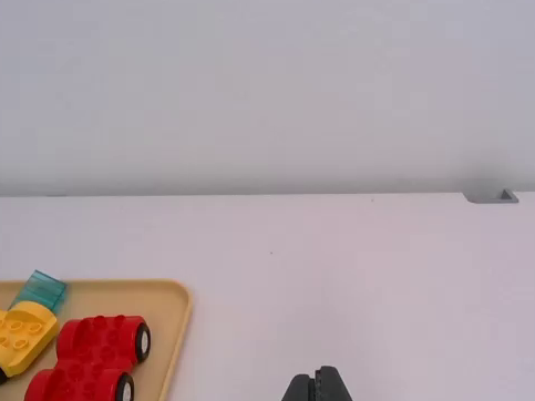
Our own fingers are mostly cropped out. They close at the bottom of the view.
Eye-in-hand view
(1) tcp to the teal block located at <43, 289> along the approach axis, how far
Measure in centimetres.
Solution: The teal block located at <43, 289> is 24.4 centimetres ahead.
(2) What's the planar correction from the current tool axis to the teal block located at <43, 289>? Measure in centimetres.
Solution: The alignment correction needed for the teal block located at <43, 289> in the gripper frame is 23.4 centimetres to the left and 13.1 centimetres down.
